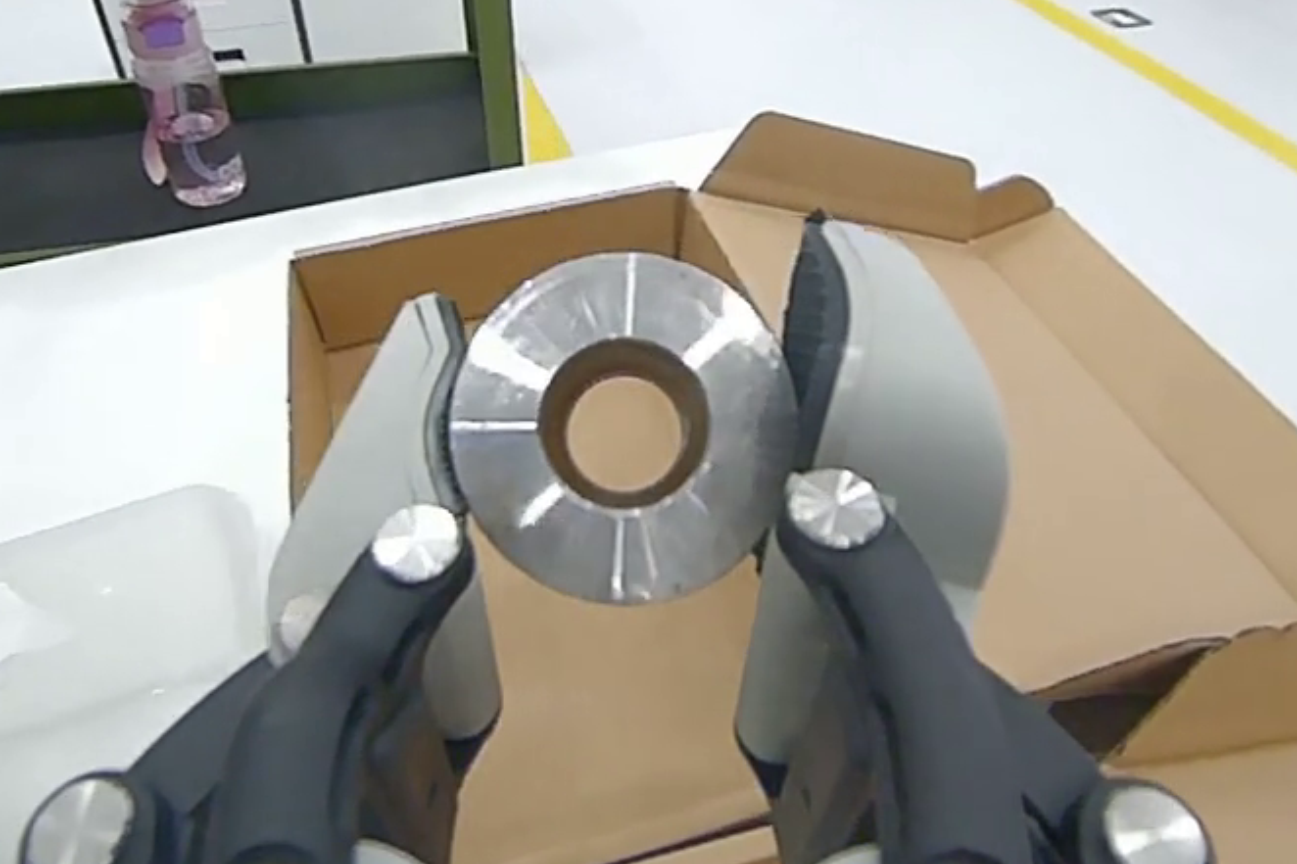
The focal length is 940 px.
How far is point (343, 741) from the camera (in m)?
0.07
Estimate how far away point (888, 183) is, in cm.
55.9
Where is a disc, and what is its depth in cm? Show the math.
Location: (496, 424)
Opposite edges: (567, 591), (677, 261)
Apparent size = sqrt((677 - 567)**2 + (591 - 261)**2) = 348 px
True size ~ 4.2 cm
Depth = focal length * true size / apparent size = 940 * 4.2 / 348 = 11.3 cm
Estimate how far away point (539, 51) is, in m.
2.10
